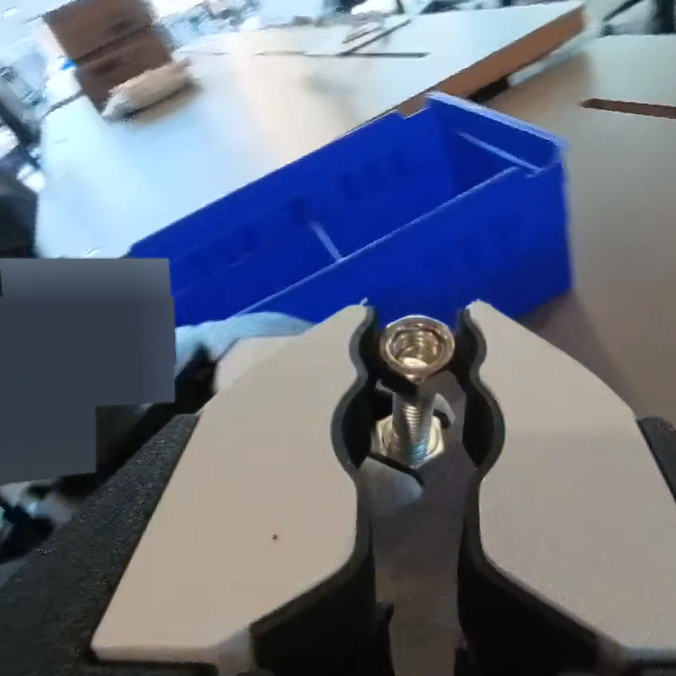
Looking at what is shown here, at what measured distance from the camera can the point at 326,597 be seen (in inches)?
2.65

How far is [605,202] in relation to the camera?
46.4 centimetres

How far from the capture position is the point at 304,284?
0.33 meters

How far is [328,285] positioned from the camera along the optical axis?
33.9 cm

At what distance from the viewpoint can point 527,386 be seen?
0.10 metres

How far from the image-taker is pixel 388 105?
0.76 metres

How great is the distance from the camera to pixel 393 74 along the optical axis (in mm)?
875

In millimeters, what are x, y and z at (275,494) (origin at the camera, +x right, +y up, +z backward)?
(-7, -20, -80)

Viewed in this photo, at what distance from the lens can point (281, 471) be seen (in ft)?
0.28

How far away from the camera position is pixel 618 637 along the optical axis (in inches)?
2.28
